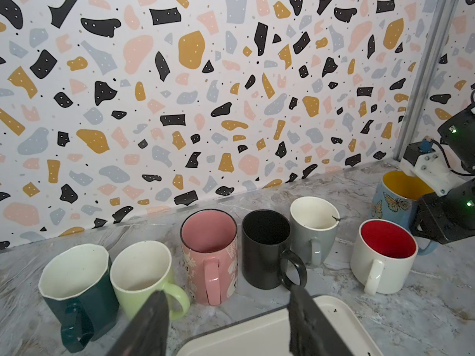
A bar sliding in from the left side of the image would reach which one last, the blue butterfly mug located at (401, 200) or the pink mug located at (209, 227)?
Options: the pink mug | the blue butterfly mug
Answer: the blue butterfly mug
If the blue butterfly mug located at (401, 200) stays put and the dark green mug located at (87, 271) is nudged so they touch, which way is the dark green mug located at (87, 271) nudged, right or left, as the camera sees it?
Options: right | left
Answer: right
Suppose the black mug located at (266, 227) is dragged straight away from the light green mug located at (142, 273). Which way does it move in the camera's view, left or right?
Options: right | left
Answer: right
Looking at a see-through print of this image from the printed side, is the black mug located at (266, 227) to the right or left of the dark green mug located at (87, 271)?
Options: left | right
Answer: right
